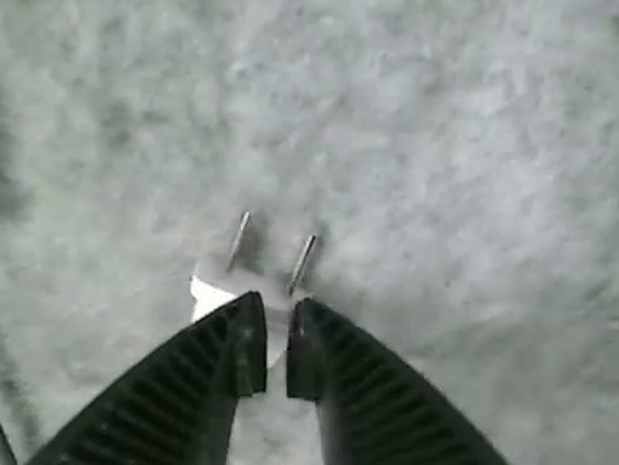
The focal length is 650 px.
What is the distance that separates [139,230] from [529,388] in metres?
0.09

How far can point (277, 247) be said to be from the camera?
13.4 centimetres

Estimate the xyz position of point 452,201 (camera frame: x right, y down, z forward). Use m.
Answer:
(0.028, -0.006, 0.128)

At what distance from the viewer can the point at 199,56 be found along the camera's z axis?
114 millimetres

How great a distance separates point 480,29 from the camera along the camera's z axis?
11.2 centimetres

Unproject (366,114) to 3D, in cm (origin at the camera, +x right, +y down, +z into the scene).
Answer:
(1.0, -2.2, 11.9)

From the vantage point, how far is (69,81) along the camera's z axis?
0.12 metres

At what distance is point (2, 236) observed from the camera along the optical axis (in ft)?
0.43

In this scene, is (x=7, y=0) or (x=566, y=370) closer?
(x=7, y=0)

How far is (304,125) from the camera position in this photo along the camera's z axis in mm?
121

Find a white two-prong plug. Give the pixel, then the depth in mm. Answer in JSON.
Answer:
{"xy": [218, 292], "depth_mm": 134}

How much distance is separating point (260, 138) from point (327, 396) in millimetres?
48

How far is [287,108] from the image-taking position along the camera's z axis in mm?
119

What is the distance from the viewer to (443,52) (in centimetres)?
11.4

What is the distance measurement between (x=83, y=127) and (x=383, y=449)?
0.08 meters

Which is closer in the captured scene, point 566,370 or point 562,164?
point 562,164

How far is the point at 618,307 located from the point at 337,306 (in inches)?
2.35
